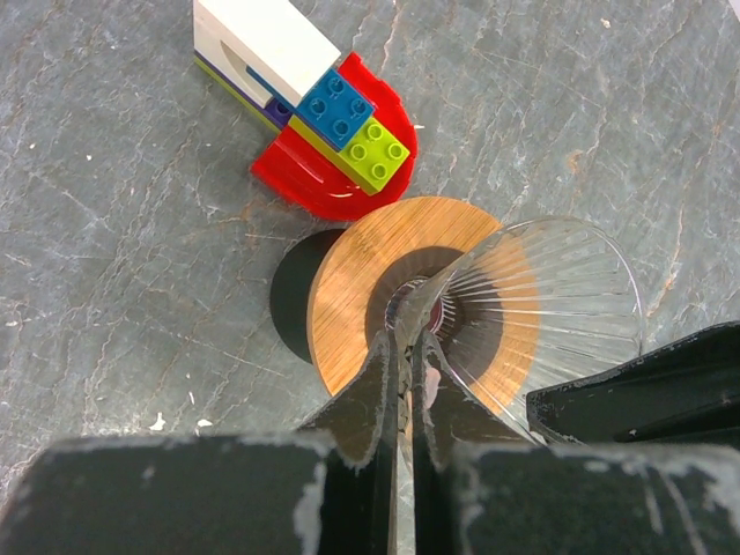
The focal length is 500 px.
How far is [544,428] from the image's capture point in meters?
0.17

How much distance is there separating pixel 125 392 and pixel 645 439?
0.27m

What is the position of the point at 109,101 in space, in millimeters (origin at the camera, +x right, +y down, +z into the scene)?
(-145, -99, 292)

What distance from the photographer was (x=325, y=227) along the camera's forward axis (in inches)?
13.04

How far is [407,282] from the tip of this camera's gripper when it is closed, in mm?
47

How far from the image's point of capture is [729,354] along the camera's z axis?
0.456ft

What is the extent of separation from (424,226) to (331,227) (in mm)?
147

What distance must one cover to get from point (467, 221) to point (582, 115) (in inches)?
10.42

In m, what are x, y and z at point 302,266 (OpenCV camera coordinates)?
(-0.041, -0.007, 0.315)

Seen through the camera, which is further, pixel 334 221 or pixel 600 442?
pixel 334 221

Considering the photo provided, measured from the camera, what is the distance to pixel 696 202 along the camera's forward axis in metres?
0.44

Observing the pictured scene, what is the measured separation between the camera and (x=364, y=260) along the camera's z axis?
187 mm

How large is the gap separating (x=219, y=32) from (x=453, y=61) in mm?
179

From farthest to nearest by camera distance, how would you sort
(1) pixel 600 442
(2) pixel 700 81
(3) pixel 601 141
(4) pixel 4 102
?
(2) pixel 700 81, (3) pixel 601 141, (4) pixel 4 102, (1) pixel 600 442

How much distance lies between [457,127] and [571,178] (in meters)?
0.11

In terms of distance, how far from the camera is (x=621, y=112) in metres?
0.41

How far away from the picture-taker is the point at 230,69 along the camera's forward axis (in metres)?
0.28

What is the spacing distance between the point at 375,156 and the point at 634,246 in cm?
26.2

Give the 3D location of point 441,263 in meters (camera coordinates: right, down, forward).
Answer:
(0.028, -0.006, 0.196)

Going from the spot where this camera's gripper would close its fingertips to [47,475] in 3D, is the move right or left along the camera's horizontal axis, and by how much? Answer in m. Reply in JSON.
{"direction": "left", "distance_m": 0.032}

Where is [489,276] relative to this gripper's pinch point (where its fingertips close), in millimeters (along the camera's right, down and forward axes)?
(37, -19, 49)

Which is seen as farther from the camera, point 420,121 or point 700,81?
point 700,81

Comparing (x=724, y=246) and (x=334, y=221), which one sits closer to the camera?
(x=334, y=221)

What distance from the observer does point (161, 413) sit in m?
0.30

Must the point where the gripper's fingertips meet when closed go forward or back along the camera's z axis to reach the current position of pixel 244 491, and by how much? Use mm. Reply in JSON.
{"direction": "back", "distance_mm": 117}

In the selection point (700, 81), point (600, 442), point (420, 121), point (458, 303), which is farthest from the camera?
point (700, 81)

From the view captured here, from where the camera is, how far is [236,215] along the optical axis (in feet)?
1.03
